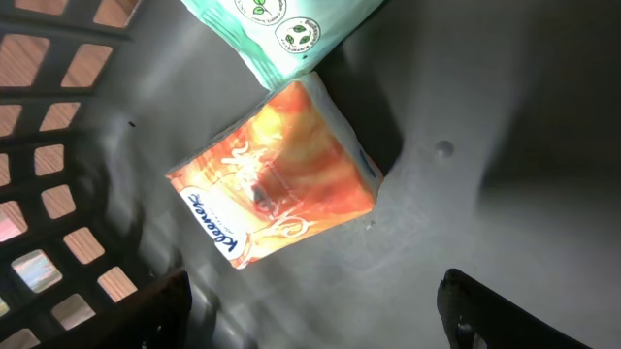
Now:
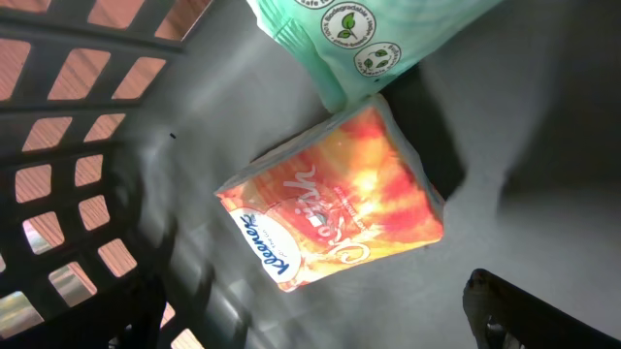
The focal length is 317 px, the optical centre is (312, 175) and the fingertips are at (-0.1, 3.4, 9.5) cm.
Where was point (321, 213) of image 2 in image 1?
[258, 188]
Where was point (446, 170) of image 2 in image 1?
[384, 144]
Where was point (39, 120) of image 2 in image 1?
out of view
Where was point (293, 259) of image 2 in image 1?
[240, 235]
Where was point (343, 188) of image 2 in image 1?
[275, 162]
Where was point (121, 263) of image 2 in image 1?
[88, 250]
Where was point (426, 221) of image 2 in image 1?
[356, 192]
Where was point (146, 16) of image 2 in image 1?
[80, 3]
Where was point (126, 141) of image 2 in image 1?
[85, 130]
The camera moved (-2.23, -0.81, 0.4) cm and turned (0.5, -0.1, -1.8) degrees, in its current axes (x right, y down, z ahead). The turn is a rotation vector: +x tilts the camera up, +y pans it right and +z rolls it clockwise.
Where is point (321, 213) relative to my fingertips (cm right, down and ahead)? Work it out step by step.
Match in image 1: (258, 188)
Lens distortion: small
Corrected for the turn = (258, 188) rotated by (-0.5, 0.1, 1.8) degrees = (258, 189)
Parallax in x = 258 − 321 = -63 px
Pixels from centre = 258 − 312 = -54 px
Depth = (focal length × move right − pixels from centre × move ahead) ÷ parallax = (317 × (-2.23) − (-54) × 0.4) ÷ (-63) = (-706.91 − (-21.6)) ÷ (-63) = -685.31 ÷ (-63) = 10.9 cm
Right of the camera = (x − centre x) × depth ÷ focal length = (321 − 312) × 10.9 ÷ 317 = 0.3 cm
Down from the camera = (y − centre y) × depth ÷ focal length = (213 − 175) × 10.9 ÷ 317 = 1.3 cm
Offset = (right, down, depth) − fingertips = (0.3, 1.3, 10.9) − (-0.1, 3.4, 9.5) = (0.4, -2.1, 1.4) cm
If I closed now, would that point be between the fingertips? no
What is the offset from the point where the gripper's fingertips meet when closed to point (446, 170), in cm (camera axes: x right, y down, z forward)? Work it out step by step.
Match in image 1: (384, 144)
Lens distortion: small
Corrected for the turn = (384, 144) rotated by (-0.5, 0.1, 1.8) degrees = (385, 149)
Parallax in x = 385 − 446 = -61 px
Pixels from centre = 385 − 312 = 73 px
Depth = (focal length × move right − pixels from centre × move ahead) ÷ parallax = (317 × (-2.23) − 73 × 0.4) ÷ (-61) = (-706.91 − 29.2) ÷ (-61) = -736.11 ÷ (-61) = 12.1 cm
Right of the camera = (x − centre x) × depth ÷ focal length = (446 − 312) × 12.1 ÷ 317 = 5.1 cm
Down from the camera = (y − centre y) × depth ÷ focal length = (170 − 175) × 12.1 ÷ 317 = -0.2 cm
Offset = (right, down, depth) − fingertips = (5.1, -0.2, 12.1) − (-0.1, 3.4, 9.5) = (5.2, -3.6, 2.6) cm
If I closed now, would that point be between the fingertips? no
